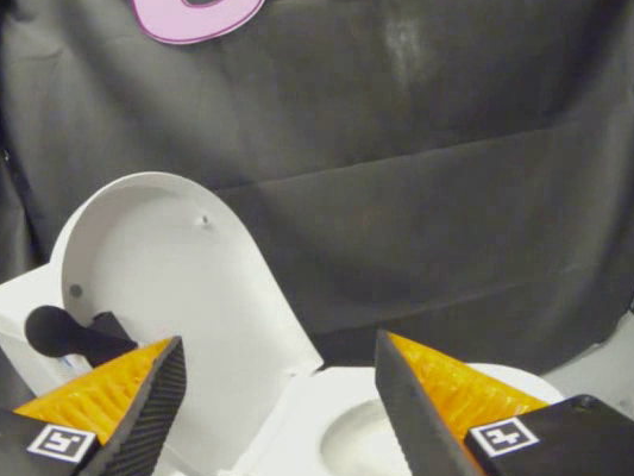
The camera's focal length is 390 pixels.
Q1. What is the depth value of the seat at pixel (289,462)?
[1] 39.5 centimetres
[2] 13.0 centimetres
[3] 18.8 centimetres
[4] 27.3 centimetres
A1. [1]

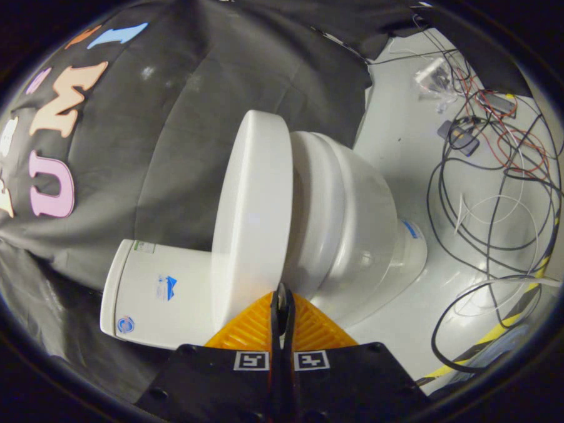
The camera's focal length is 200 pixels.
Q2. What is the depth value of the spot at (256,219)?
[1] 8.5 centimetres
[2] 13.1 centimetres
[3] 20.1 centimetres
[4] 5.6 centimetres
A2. [2]

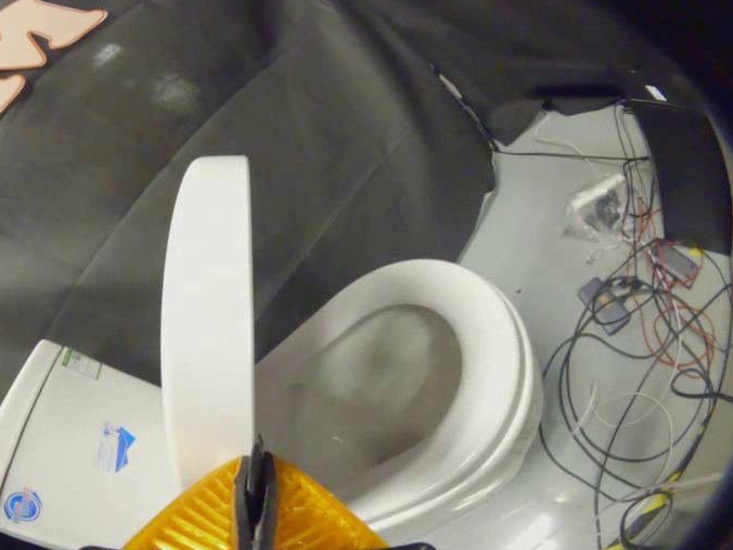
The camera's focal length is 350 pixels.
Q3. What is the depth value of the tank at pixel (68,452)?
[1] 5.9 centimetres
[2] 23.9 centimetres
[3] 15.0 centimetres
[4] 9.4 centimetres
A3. [2]

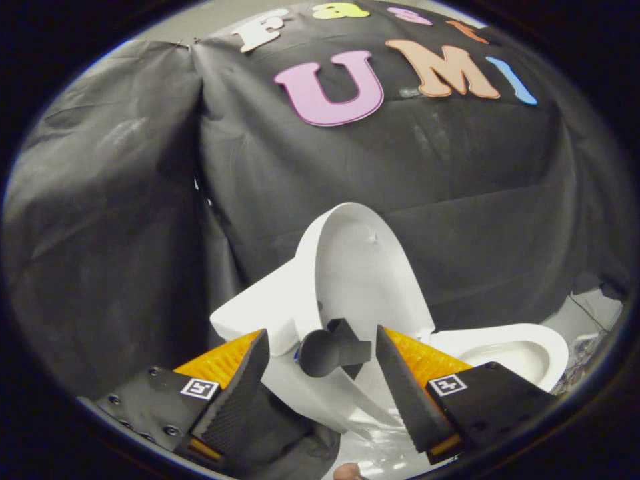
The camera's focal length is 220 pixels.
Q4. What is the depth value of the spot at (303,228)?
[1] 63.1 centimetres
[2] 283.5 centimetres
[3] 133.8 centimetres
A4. [1]

